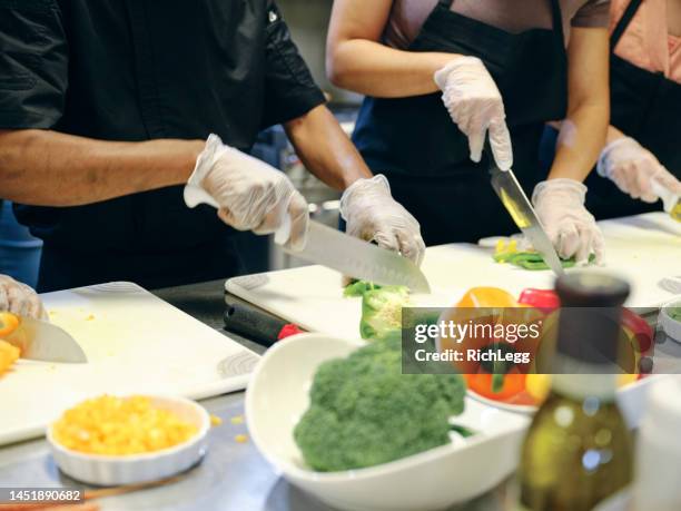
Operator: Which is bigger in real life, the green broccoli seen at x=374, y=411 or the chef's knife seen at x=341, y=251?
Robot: the chef's knife
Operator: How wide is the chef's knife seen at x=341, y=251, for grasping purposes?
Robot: 4.3 cm
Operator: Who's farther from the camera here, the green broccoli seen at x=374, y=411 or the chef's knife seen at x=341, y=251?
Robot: the chef's knife
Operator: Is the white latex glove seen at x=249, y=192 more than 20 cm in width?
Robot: no
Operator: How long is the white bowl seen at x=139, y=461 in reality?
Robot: 12.9 cm
